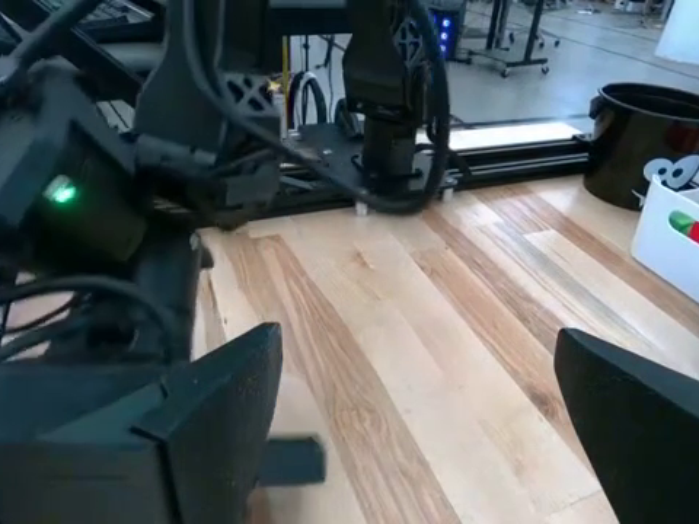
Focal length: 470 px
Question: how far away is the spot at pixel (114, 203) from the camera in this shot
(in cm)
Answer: Depth: 19.4 cm.

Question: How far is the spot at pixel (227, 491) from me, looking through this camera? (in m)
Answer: About 0.079 m.

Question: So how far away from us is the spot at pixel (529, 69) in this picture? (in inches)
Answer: Approximately 193.1 in.

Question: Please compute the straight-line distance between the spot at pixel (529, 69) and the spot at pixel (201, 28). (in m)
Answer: I get 5.440 m.

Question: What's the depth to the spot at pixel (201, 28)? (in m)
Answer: 0.221 m or so.

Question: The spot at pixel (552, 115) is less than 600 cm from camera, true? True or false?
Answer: true

